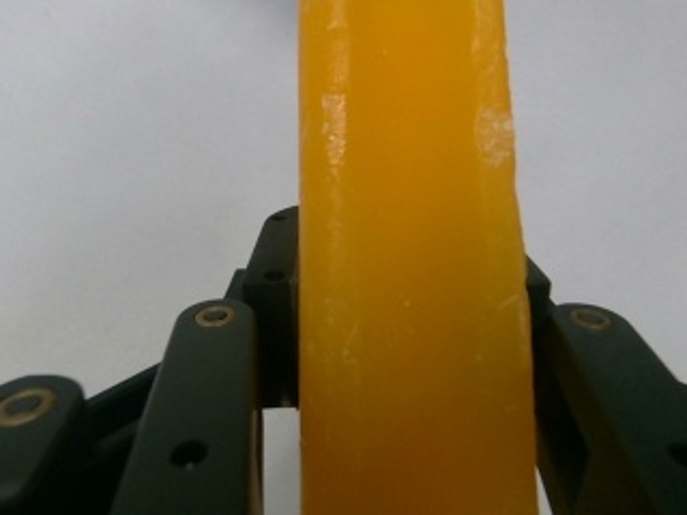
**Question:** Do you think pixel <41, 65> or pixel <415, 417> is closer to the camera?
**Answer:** pixel <415, 417>

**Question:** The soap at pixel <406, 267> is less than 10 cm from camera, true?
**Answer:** Yes

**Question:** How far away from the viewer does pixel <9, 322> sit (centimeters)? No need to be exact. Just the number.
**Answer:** 19

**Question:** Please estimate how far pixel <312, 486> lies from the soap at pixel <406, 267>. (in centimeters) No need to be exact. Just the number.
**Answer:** 4

